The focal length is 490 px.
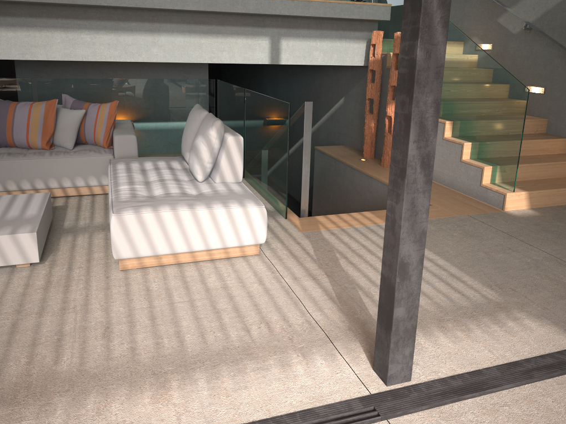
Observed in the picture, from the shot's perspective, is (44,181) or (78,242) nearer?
(78,242)

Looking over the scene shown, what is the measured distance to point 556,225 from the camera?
4228 mm

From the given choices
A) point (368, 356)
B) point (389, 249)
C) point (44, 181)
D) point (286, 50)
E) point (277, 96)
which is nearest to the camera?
point (389, 249)

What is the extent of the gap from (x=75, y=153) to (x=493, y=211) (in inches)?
153

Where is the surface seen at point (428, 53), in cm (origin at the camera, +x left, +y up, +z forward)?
(-53, 58, 176)

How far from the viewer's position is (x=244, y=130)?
17.2 feet

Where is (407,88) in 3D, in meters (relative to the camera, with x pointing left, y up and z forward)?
(-0.47, 0.47, 1.83)

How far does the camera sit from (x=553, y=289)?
3.11m

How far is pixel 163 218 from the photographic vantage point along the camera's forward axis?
3.10 m

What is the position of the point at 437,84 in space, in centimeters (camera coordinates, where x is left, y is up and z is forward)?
(-58, 48, 182)

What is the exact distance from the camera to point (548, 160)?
200 inches

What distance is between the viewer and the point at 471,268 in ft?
11.0

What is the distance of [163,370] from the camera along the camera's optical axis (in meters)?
2.26

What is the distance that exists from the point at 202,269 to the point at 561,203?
3.59 metres

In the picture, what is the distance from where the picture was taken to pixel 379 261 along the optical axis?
3.42m

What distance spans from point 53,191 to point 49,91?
1.85m

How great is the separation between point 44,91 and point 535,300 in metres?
5.45

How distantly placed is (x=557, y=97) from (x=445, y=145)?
1504 millimetres

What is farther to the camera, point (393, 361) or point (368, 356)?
point (368, 356)

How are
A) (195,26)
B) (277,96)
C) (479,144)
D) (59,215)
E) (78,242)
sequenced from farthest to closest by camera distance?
(277,96) > (195,26) > (479,144) > (59,215) > (78,242)

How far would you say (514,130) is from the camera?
14.6ft

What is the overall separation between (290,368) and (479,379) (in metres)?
0.84

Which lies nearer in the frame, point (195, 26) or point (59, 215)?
point (59, 215)
